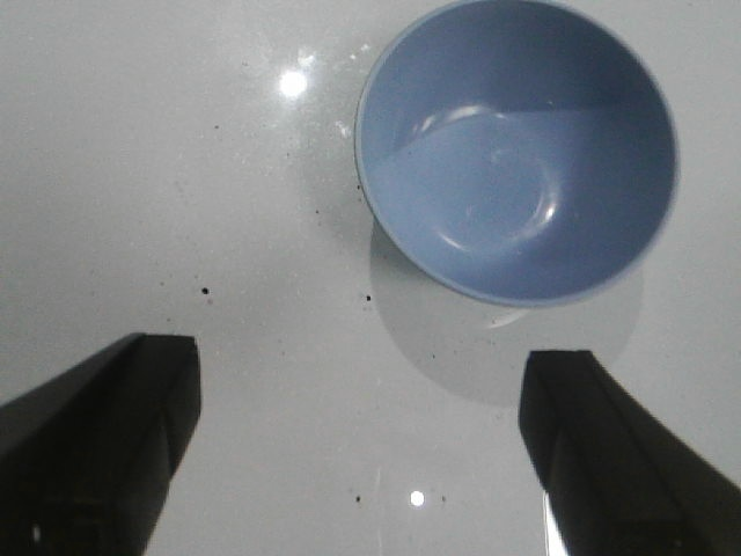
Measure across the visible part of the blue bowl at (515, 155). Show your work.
Real size ≈ 13.2 cm
Edge pixels: (356, 152), (674, 152)
Size in pixels = 674 - 356 = 318 px
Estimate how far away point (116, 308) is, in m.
0.270
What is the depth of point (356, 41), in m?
0.307
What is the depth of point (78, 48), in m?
0.301
